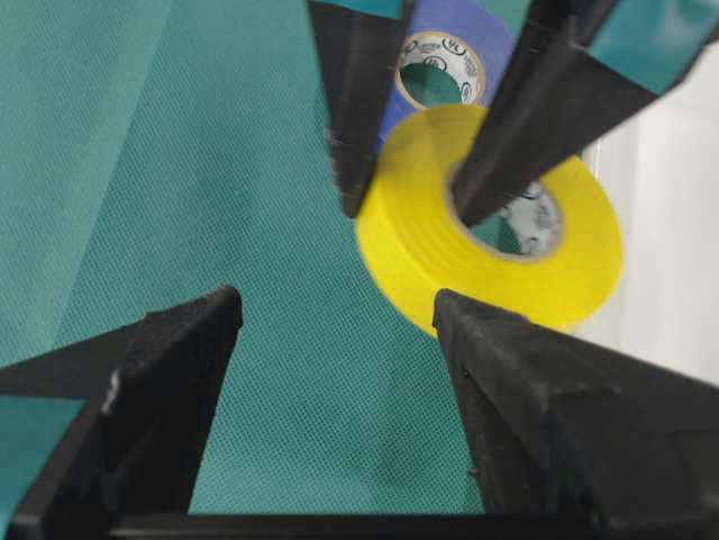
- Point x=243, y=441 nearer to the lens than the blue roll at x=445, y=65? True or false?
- True.
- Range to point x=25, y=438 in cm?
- Around 7.9 cm.
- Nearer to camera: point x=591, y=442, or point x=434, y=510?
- Point x=591, y=442.
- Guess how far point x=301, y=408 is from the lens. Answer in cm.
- Around 24.5 cm.
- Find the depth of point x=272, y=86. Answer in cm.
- Around 27.8 cm.
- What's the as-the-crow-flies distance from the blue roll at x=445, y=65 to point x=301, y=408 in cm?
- Around 14.7 cm.
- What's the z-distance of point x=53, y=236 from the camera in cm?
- Around 24.4 cm.
